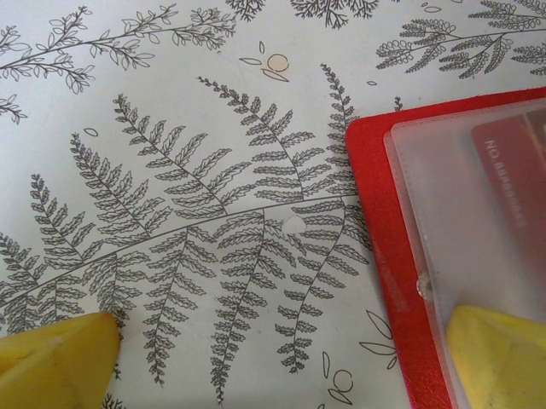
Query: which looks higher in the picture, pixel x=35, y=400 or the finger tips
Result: The finger tips are higher in the picture.
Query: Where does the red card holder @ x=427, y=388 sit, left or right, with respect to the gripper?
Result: It's right for the red card holder @ x=427, y=388.
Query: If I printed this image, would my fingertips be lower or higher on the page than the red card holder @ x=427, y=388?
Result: The fingertips are higher in the image.
